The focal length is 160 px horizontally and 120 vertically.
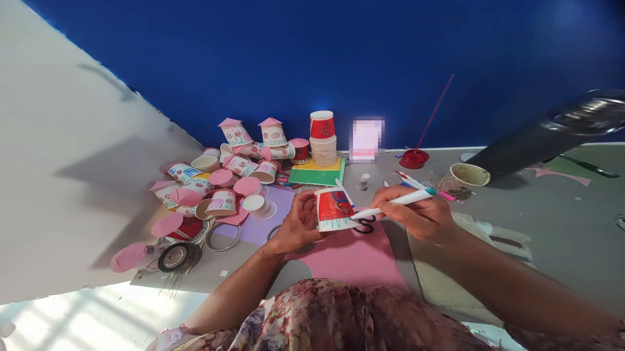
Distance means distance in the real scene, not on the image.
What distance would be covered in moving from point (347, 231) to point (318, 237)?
0.13 meters

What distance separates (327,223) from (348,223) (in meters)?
0.03

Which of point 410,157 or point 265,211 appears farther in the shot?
point 410,157

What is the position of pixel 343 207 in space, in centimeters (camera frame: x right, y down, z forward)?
(5.8, 6.4, 24.6)

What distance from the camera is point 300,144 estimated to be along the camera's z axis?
17.46 inches

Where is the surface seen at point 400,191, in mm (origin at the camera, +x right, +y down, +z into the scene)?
(112, 23, 186)

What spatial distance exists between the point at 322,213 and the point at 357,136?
0.996 ft

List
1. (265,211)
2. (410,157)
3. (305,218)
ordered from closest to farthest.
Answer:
(305,218) < (265,211) < (410,157)

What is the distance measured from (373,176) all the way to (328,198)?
0.25m

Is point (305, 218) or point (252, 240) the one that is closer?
point (305, 218)

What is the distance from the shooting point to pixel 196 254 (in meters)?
0.34

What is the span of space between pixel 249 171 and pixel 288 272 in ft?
1.04

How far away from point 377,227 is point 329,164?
0.25 metres

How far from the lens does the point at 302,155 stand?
0.47 metres

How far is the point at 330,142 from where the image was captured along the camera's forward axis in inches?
16.57

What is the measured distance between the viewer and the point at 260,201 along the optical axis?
351 mm

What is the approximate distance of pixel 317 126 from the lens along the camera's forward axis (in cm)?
36.7

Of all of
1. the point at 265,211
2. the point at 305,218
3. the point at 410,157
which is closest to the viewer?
the point at 305,218

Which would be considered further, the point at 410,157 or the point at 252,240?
the point at 410,157

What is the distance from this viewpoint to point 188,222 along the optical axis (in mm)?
355

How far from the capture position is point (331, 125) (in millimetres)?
370

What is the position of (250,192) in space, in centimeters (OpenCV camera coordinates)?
(-14.0, 5.2, 39.1)

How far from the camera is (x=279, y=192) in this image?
0.46 m
